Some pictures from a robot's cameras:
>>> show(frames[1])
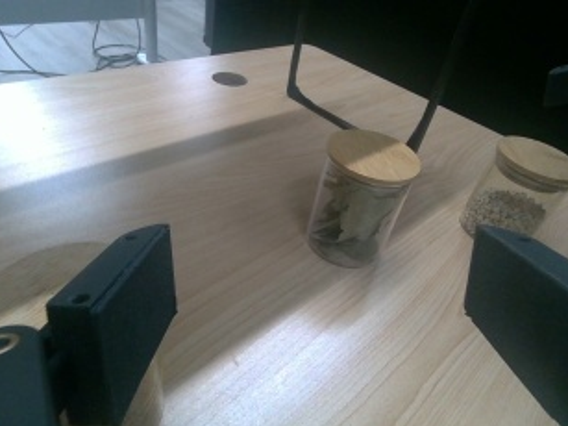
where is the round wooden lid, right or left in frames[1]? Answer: right
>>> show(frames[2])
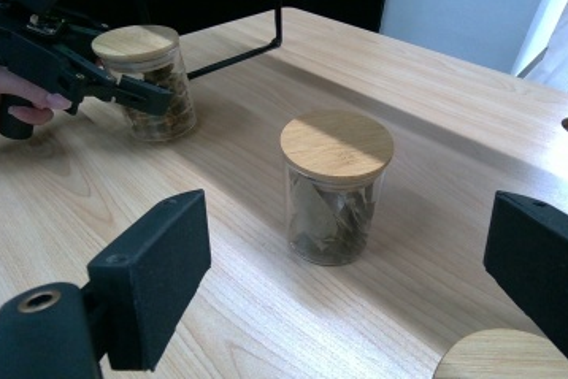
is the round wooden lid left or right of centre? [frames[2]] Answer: left
